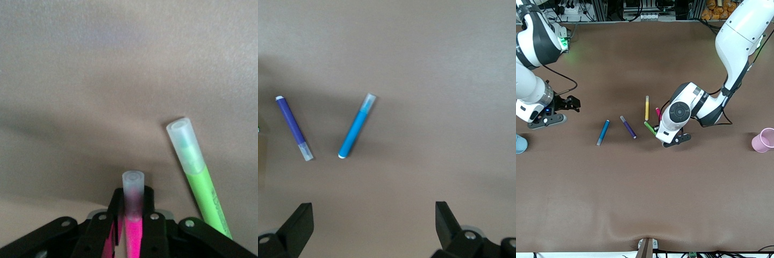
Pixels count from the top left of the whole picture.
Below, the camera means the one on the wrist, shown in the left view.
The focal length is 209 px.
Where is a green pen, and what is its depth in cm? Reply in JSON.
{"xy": [202, 181], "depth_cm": 13.7}
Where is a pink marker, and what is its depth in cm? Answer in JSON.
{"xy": [133, 215], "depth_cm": 14.7}
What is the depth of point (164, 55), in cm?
11.8
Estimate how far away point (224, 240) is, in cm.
9.6
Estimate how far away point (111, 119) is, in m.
0.133
